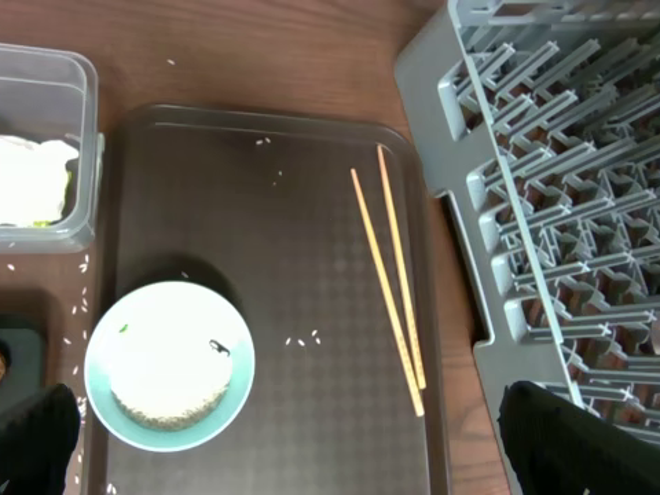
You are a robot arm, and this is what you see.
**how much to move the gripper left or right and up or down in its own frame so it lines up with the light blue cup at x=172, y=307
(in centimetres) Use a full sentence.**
In the end effector's frame, pointing the fingers straight at the light blue cup at x=172, y=307 calls for a shift of 9.4 centimetres left and 12.6 centimetres down.

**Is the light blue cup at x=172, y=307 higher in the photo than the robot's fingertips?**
Yes.

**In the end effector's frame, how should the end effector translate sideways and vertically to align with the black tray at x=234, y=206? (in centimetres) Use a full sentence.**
The alignment correction needed for the black tray at x=234, y=206 in the end effector's frame is 5.1 centimetres left and 7.3 centimetres down.

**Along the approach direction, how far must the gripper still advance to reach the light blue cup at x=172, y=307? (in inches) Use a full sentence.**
Along the tool axis, the light blue cup at x=172, y=307 sits beyond the tool tip by 8.9 inches.

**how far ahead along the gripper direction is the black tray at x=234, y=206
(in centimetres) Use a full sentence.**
Moving straight along its axis, the tool tip reaches the level of the black tray at x=234, y=206 after 30.9 centimetres.

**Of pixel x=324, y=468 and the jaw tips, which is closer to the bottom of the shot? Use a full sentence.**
Pixel x=324, y=468 is closer to the bottom edge than the jaw tips.

